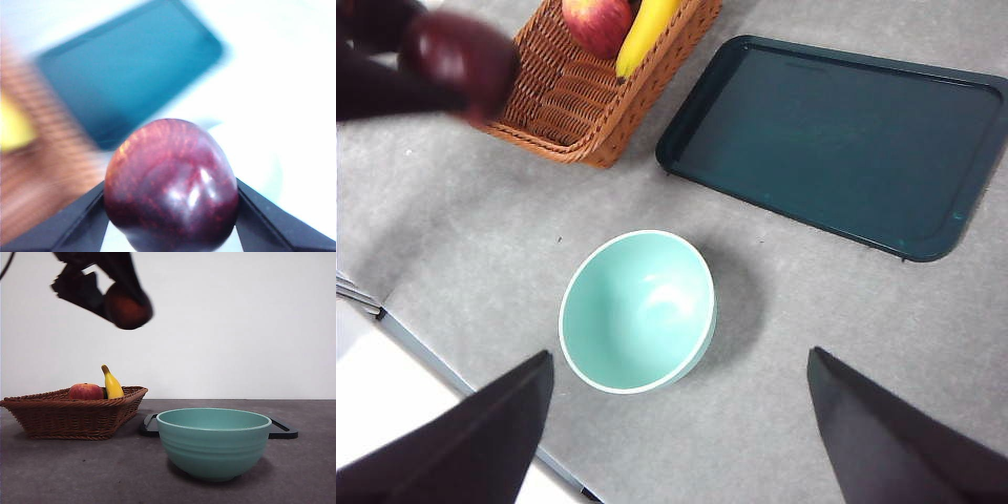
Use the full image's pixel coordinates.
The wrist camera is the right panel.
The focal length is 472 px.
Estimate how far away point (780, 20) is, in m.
0.477
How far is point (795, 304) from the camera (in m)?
0.350
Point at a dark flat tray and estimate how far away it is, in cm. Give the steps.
Pixel: (834, 143)
Edge pixels: (700, 75), (988, 182)
Size in pixels = sqrt((988 - 700)**2 + (182 - 75)**2) = 307 px
True size ~ 27.3 cm
Depth = focal length * true size / size in pixels = 472 * 27.3 / 307 = 42.0 cm
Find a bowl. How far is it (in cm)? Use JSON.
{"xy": [640, 312], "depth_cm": 38.6}
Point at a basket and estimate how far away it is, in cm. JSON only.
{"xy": [588, 104], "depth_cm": 51.4}
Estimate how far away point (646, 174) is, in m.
0.455
